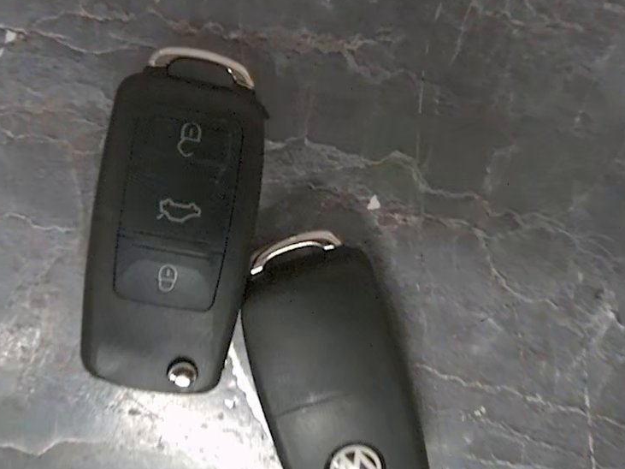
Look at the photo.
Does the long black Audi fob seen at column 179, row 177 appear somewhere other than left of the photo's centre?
no
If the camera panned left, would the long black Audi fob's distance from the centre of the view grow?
no
